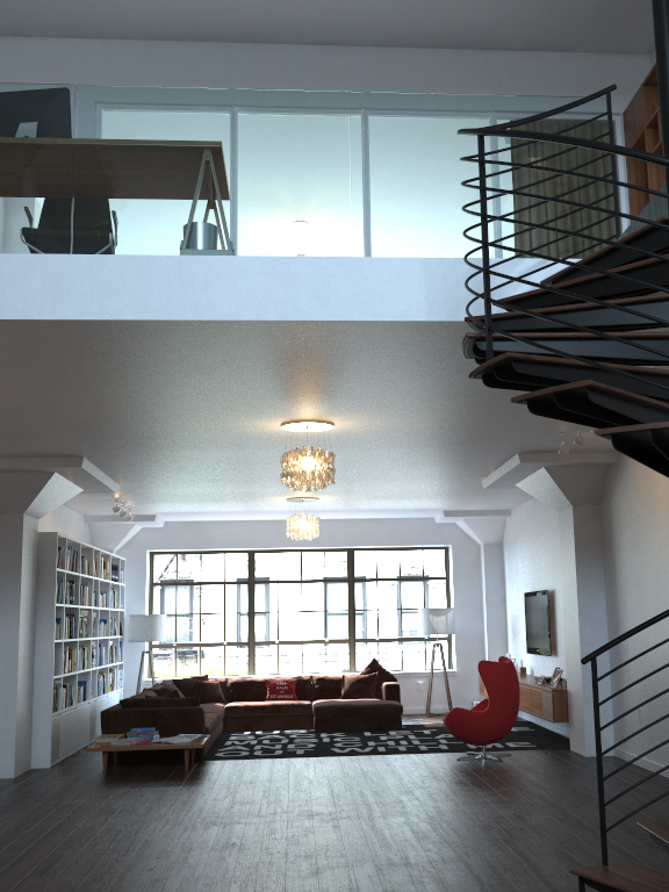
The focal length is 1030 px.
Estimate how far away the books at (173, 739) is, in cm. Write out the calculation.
Endpoints: (154, 740), (195, 738)
Actual span: about 40.7 cm
Span in pixels = sqrt((195 - 154)^2 + (740 - 738)^2) = 41 px
Depth = focal length * actual span / span in pixels = 1030 * 40.7 / 41 = 1022.5 cm
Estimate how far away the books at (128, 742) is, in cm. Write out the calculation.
Endpoints: (110, 743), (150, 739)
Actual span: about 39.5 cm
Span in pixels = sqrt((150 - 110)^2 + (743 - 739)^2) = 40 px
Depth = focal length * actual span / span in pixels = 1030 * 39.5 / 40 = 1017.1 cm
